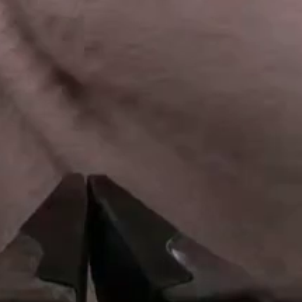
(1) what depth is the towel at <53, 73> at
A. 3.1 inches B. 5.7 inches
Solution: B
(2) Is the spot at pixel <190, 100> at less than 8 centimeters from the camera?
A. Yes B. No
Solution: B
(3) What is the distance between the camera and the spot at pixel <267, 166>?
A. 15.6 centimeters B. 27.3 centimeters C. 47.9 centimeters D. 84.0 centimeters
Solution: A
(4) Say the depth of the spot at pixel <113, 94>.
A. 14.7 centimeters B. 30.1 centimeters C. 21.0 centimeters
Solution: A
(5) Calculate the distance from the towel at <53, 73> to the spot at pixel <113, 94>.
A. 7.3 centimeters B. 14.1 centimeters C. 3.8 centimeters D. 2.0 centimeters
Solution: D
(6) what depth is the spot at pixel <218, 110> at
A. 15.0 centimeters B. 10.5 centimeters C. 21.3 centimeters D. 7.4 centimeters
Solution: A
